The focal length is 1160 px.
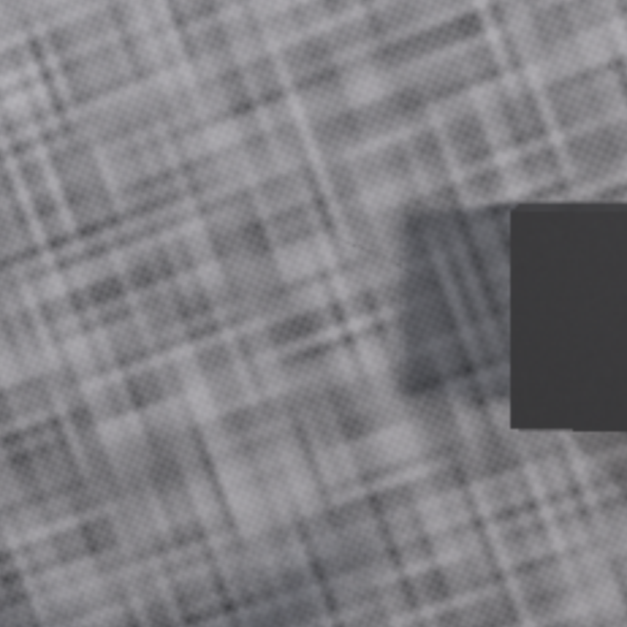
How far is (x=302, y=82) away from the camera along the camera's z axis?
278mm

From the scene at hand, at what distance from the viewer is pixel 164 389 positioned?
297mm

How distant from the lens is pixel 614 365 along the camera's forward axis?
227 mm

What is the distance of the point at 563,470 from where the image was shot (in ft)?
0.908

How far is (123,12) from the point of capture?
0.937 feet
